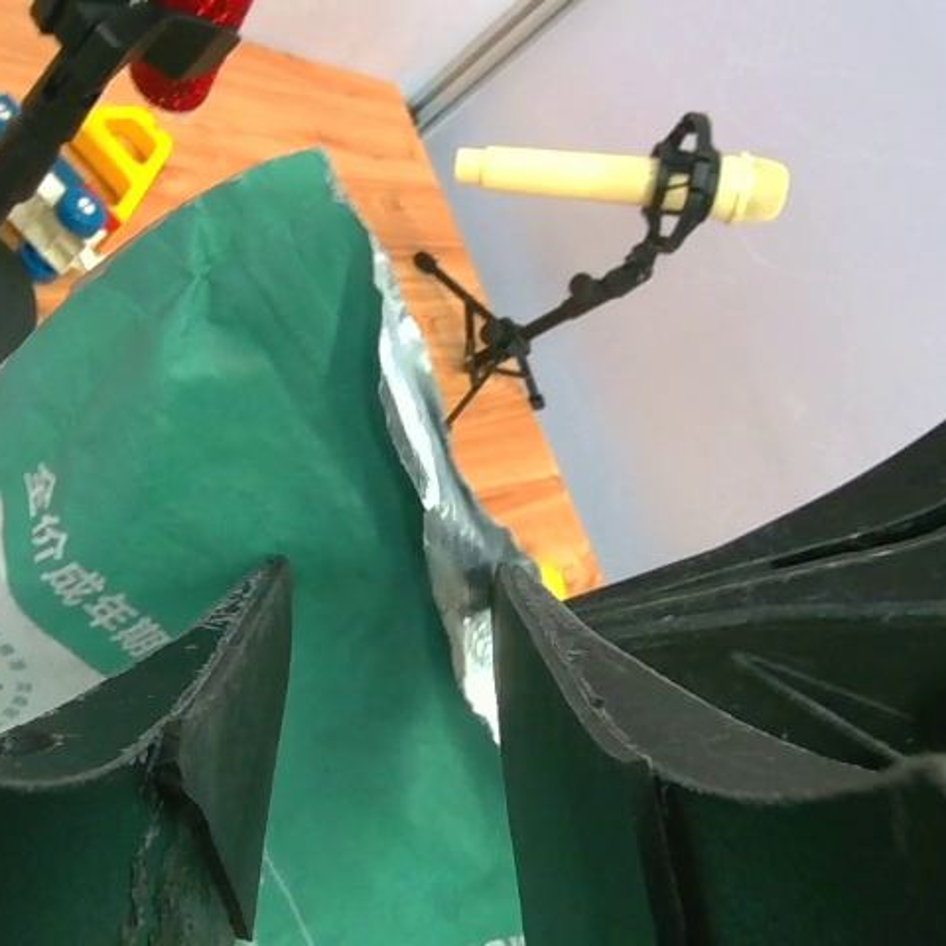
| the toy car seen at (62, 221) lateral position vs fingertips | Left 19 cm. |
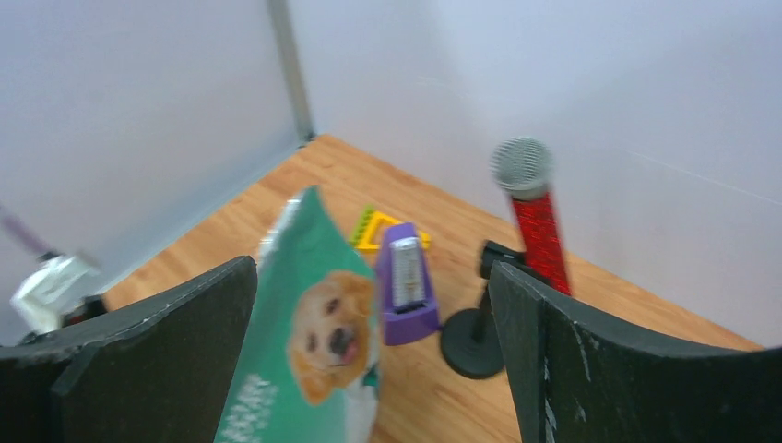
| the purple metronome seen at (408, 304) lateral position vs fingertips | Right 4 cm. |
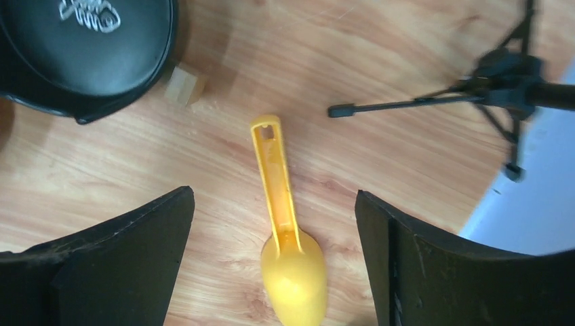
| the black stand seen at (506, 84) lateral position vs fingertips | Right 15 cm. |
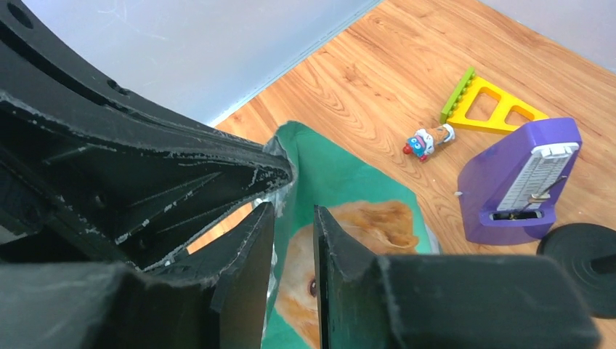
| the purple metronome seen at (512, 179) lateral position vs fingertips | Right 21 cm. |
